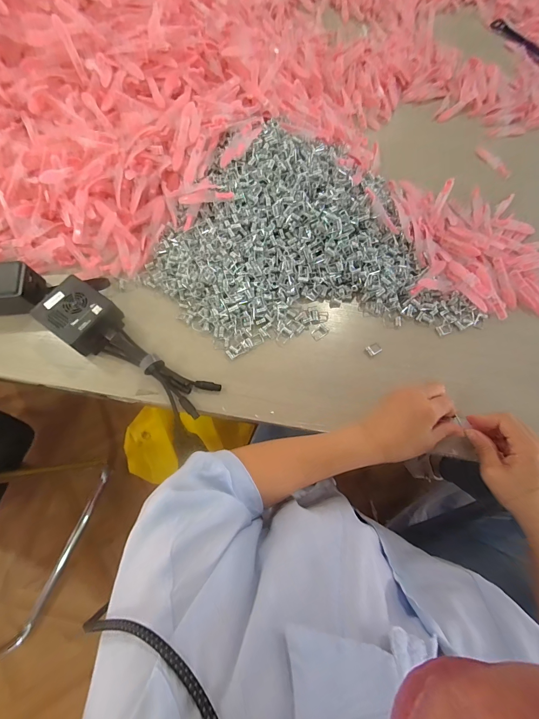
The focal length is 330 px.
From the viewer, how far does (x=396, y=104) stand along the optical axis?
594 millimetres

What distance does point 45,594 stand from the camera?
93.4 centimetres

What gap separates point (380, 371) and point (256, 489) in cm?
22.0

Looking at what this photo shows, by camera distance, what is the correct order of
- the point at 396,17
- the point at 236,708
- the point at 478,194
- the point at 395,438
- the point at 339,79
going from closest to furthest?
the point at 236,708 → the point at 395,438 → the point at 478,194 → the point at 339,79 → the point at 396,17

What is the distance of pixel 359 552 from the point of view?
256 mm

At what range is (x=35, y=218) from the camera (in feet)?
1.514

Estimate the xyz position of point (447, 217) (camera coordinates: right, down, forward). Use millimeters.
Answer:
(270, -215, 494)

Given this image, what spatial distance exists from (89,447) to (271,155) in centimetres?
101.2

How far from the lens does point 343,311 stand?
17.84 inches

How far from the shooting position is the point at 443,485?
0.800m

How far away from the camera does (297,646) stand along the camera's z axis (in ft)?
0.580

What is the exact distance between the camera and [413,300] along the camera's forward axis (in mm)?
449

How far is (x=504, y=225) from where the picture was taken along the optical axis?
0.480 meters

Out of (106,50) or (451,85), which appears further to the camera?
(451,85)

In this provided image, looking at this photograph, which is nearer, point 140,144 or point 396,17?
point 140,144

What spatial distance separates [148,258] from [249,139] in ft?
0.737

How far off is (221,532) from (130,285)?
1.172 ft

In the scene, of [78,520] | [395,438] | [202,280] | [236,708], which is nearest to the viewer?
[236,708]

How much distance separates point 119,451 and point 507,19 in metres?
1.485

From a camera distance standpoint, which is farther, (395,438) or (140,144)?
(140,144)

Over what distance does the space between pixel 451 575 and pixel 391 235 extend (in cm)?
40.8

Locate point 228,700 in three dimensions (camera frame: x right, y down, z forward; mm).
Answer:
(-18, 152, 146)

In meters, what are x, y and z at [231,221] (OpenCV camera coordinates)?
(-0.053, -0.193, 0.456)
